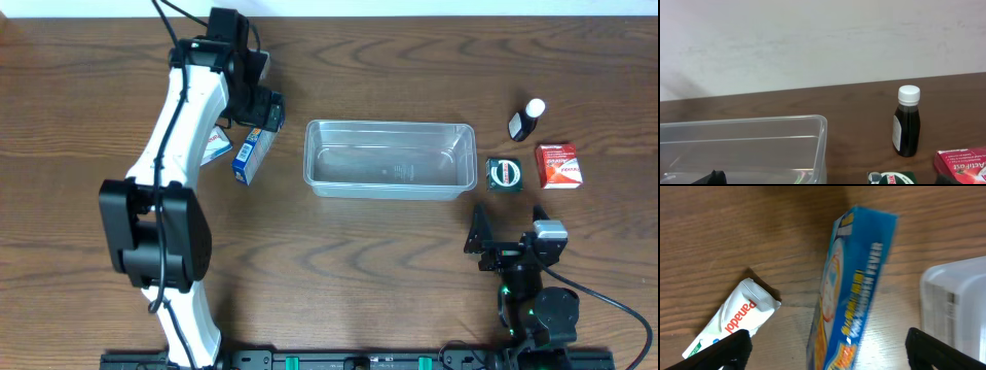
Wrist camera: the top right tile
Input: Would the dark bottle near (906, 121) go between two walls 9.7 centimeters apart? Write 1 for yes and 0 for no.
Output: 1
